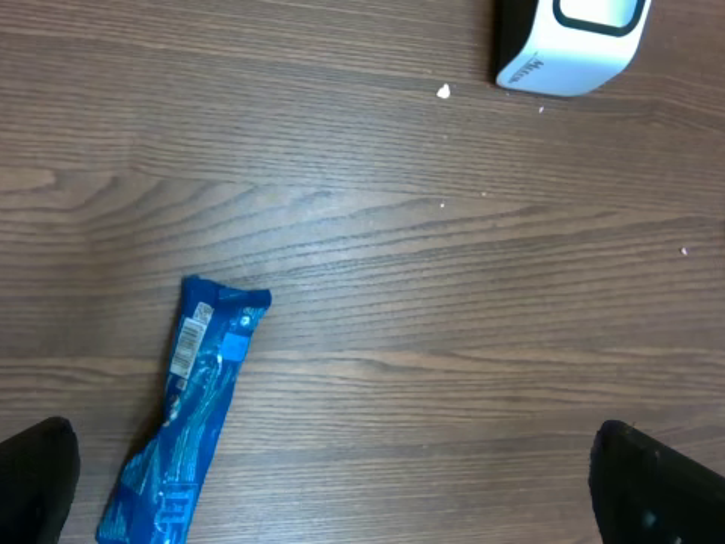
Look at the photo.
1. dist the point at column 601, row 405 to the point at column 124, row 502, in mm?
387 mm
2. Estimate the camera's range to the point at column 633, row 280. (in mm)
449 mm
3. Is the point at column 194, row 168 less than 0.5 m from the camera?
yes
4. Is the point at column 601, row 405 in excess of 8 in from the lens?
yes
